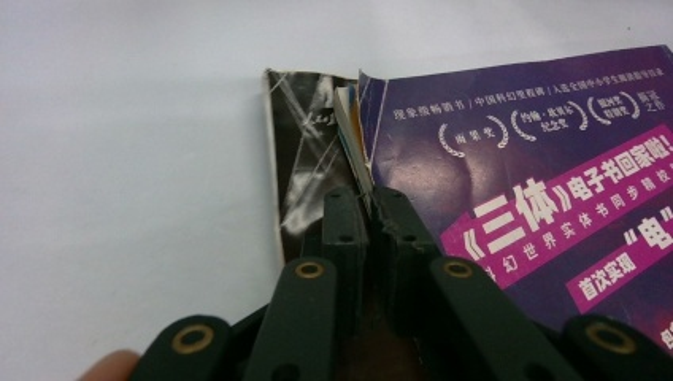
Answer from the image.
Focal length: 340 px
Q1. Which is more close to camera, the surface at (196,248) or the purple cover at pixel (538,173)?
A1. Looks like the surface at (196,248).

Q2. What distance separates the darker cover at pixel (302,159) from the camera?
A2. 11.7 centimetres, roughly.

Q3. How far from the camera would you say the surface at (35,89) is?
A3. The surface at (35,89) sits about 11.8 centimetres away.

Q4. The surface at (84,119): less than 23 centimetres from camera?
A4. Yes.

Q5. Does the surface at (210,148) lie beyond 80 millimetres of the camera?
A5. Yes.

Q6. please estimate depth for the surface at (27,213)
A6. The surface at (27,213) sits about 10.1 centimetres away.

